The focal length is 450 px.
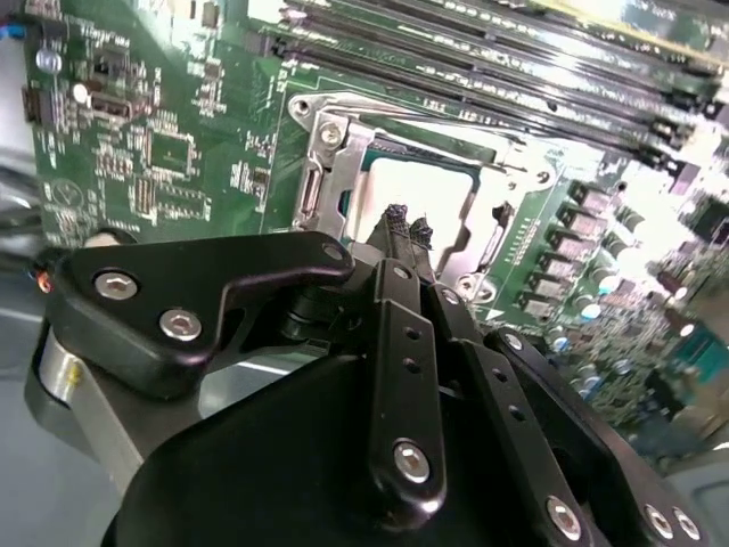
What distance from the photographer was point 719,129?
0.160 m

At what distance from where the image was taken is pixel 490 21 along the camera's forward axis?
0.471 feet

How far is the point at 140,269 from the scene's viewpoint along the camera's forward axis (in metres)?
0.077

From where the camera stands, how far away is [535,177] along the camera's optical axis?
173 millimetres

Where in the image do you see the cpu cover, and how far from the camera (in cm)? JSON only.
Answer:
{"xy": [342, 153], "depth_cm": 16.3}

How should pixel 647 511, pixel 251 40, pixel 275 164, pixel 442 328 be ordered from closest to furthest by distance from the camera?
pixel 647 511 < pixel 442 328 < pixel 251 40 < pixel 275 164

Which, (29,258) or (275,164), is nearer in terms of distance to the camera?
(275,164)

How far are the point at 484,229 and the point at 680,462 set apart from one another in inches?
5.40

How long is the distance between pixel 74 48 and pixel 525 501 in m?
0.186

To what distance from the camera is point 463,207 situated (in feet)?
0.556

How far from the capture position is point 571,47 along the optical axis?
14.7 cm

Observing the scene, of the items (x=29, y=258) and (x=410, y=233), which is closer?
(x=410, y=233)

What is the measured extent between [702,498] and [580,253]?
10.9 centimetres

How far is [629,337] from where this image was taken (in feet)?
0.694

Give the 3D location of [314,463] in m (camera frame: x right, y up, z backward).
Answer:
(-0.007, -0.027, -0.064)

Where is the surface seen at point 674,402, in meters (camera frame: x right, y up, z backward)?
(0.145, -0.061, -0.207)

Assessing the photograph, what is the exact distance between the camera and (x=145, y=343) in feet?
0.215
